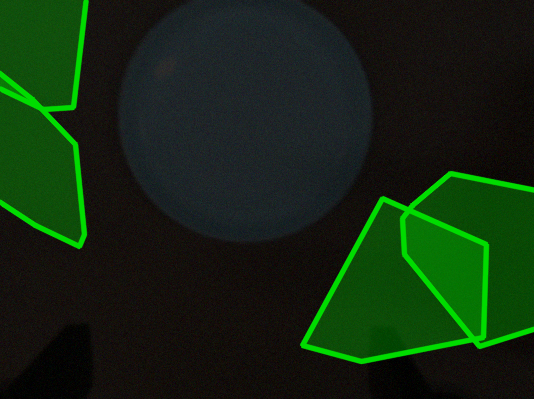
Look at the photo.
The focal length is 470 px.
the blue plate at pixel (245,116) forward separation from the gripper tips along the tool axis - 8.2 inches
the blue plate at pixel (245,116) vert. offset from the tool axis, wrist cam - 3.5 inches up
